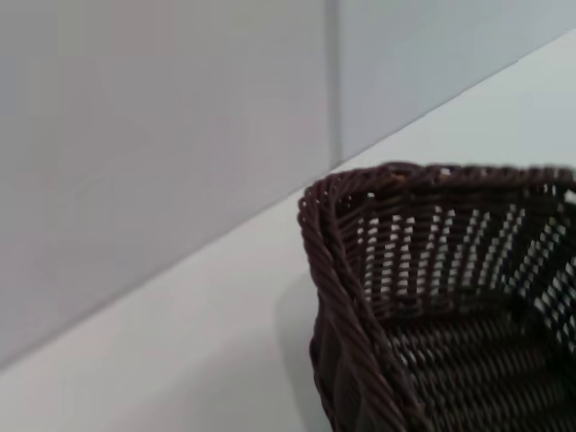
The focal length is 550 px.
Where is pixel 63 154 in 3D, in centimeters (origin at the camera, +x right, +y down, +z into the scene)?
(-12.3, -3.6, 31.2)

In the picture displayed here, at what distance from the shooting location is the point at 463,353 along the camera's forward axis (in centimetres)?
36.8

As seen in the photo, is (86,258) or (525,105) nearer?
(86,258)

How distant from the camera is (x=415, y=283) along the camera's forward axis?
38.3 cm

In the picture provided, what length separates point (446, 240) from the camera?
37.2 centimetres

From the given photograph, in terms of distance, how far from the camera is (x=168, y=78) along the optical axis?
0.332 metres

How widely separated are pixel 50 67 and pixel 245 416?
233 millimetres

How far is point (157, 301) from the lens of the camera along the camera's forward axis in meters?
0.407

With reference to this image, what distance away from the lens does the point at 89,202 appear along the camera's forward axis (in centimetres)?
34.1

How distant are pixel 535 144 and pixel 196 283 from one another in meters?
0.344

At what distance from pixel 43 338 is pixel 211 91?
0.202m

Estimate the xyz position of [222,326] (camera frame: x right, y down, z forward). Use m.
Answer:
(-0.042, 0.077, 0.393)

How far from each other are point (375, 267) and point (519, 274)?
10.3cm

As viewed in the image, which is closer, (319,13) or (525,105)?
(319,13)

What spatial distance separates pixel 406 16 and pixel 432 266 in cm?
21.3

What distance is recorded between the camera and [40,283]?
1.141 feet

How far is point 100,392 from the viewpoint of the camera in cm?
36.2

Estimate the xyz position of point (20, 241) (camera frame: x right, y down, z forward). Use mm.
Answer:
(-153, 14, 323)

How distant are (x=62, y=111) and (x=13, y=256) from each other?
3.67 inches

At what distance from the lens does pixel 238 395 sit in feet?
1.174

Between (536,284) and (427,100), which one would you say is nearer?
(536,284)
